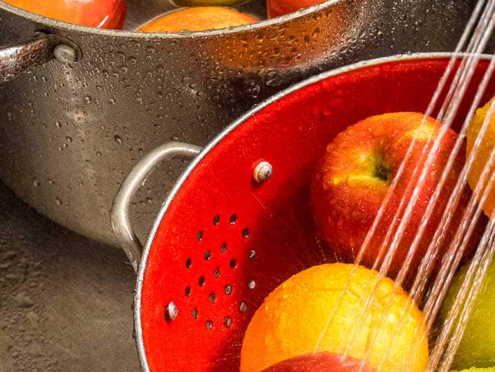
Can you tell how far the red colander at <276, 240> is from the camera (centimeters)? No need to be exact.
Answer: 86 cm
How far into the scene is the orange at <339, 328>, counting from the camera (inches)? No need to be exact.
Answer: 30 in
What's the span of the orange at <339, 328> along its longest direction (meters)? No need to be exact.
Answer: 0.07 m
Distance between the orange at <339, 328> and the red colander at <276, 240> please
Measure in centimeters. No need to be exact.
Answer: 11 cm
